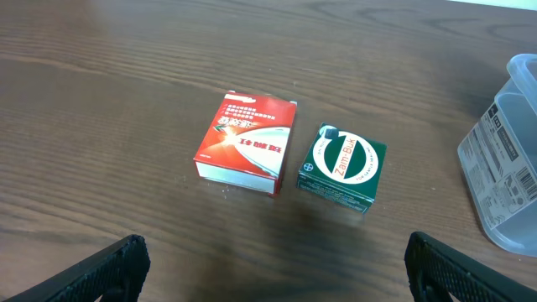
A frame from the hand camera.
- left or right from the fingertips to the dark green ointment box seen at (341,166): Right
- sideways move to the container seen at (497,150): Right 17 cm
- the dark green ointment box seen at (341,166) forward offset from fingertips along the approach axis: 13 cm
- fingertips to the red box seen at (241,151): 14 cm
- TCP to the container seen at (497,150) along tool axis: 11 cm
